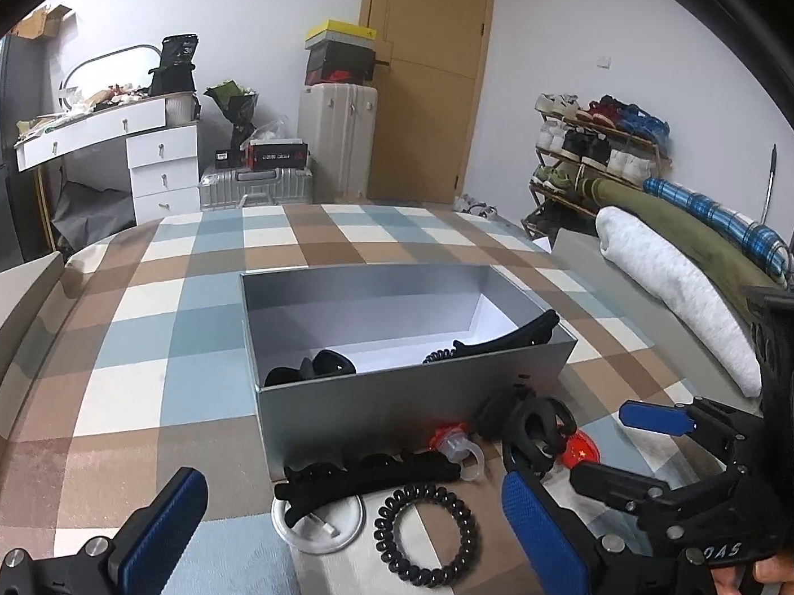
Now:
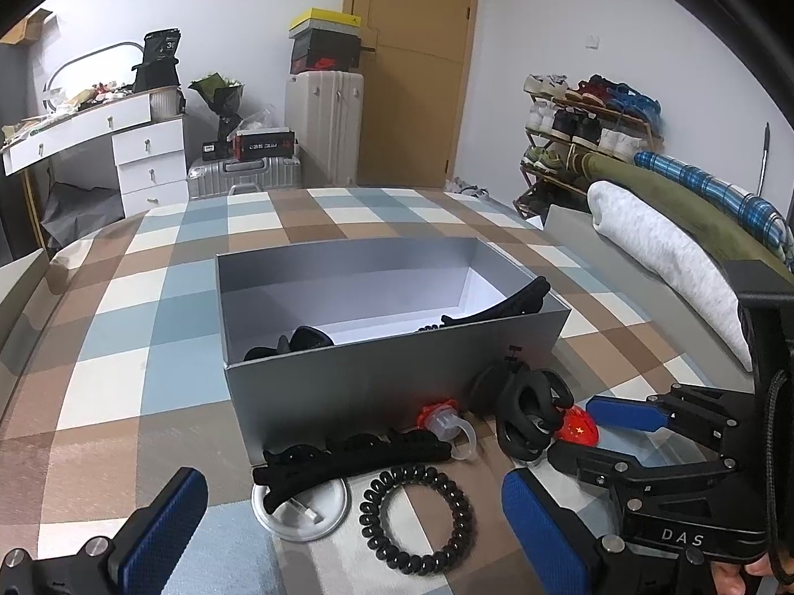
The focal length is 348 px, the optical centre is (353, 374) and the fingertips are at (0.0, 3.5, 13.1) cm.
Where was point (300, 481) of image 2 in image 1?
[318, 497]
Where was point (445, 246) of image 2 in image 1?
[458, 272]
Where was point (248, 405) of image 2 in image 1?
[273, 425]
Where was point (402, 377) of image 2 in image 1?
[418, 402]
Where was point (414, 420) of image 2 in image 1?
[427, 442]
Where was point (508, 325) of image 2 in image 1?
[519, 355]
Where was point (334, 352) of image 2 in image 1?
[356, 379]
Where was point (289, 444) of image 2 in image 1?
[309, 462]
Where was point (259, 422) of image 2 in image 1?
[281, 441]
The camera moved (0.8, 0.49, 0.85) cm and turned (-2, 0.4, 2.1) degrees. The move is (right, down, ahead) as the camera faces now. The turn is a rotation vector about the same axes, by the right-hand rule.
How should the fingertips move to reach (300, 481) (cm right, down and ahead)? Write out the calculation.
Same point in image 1: (318, 497)
Lens distortion: too large to triangulate
Estimated depth: about 14.1 cm
Right of the camera: about -2.3 cm
Down from the camera: about 4.5 cm
From the fingertips = (right, down, depth) - fingertips = (-2.3, 4.5, 14.1) - (0.0, 3.5, 13.1) = (-2.3, 1.0, 1.0) cm
Between the fingers? maybe
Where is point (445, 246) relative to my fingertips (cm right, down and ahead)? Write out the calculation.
Same point in image 1: (458, 272)
Lens distortion: too large to triangulate
Estimated depth: about 22.5 cm
Right of the camera: about 6.4 cm
Down from the camera: about -8.9 cm
From the fingertips = (right, down, depth) - fingertips = (6.4, -8.9, 22.5) - (0.0, 3.5, 13.1) = (6.4, -12.4, 9.4) cm
Between the fingers? no
